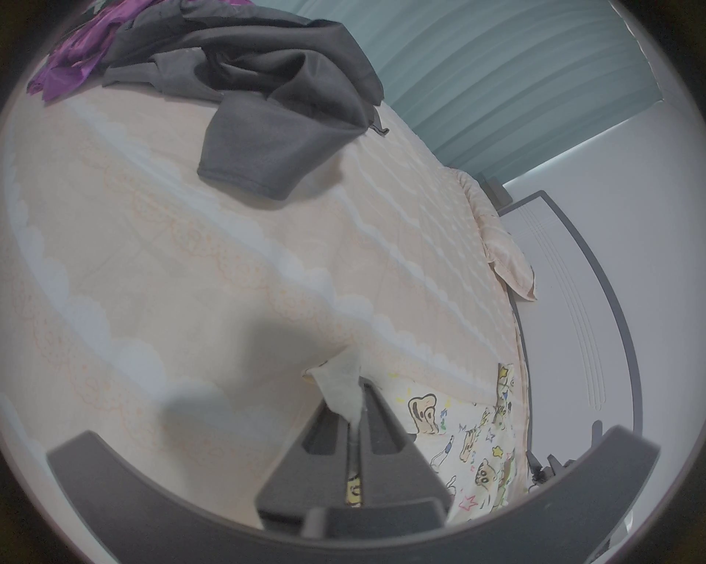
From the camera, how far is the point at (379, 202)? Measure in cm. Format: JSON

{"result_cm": 19.3}

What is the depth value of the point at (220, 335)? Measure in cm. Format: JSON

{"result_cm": 6.8}

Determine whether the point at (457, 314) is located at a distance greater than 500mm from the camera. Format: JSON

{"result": false}

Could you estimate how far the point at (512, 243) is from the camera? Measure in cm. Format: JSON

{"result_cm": 56.5}

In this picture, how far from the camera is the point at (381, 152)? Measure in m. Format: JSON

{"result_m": 0.268}

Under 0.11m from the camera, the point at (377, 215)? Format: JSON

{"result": false}

